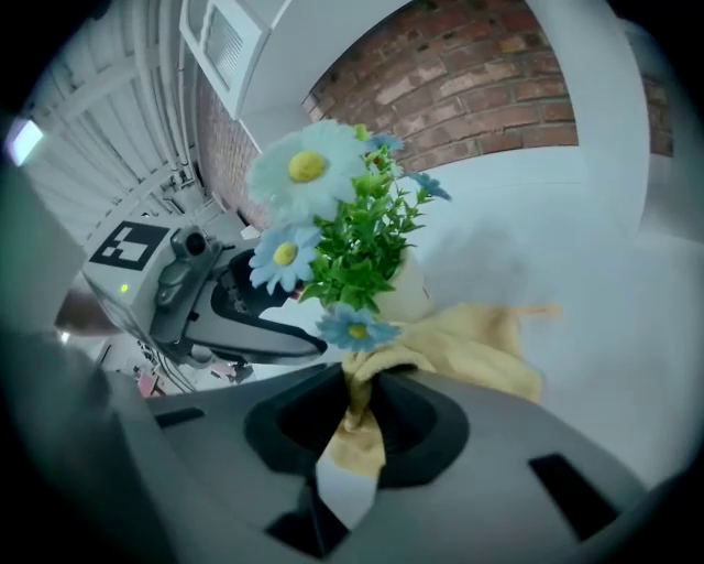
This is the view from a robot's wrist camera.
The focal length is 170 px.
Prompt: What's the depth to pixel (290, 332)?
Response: 3.9 in.

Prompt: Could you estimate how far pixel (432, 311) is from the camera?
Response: 6.8 in.

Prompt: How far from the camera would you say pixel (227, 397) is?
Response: 1.9 in.

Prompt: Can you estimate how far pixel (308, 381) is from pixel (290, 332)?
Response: 1.4 in.

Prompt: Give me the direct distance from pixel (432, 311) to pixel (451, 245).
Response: 4.5 in.

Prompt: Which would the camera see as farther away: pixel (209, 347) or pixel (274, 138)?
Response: Pixel (274, 138).

